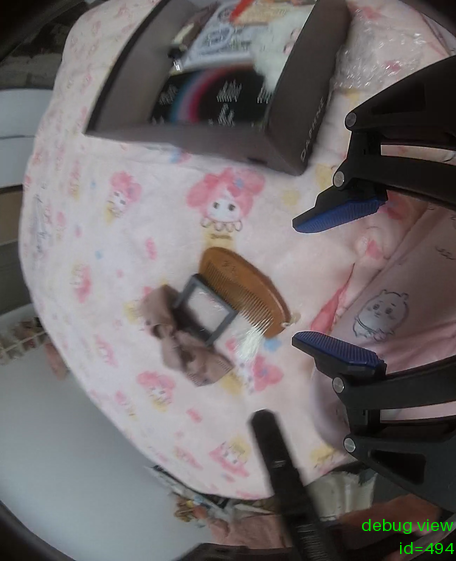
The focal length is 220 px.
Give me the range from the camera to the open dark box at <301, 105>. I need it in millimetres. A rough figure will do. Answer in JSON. {"answer_mm": 109}
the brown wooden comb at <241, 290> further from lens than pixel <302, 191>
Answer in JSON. {"answer": true}
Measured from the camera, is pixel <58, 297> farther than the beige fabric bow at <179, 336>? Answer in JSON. {"answer": true}
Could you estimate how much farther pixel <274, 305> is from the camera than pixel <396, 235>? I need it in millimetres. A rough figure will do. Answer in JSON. {"answer_mm": 63}
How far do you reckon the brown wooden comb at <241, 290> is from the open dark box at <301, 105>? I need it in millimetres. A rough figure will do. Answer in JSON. {"answer_mm": 185}
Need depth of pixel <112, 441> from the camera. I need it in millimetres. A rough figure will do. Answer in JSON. {"answer_mm": 1239}
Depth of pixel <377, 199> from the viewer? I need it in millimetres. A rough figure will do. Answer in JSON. {"answer_mm": 61}
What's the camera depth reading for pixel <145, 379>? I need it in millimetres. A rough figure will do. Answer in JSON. {"answer_mm": 357}
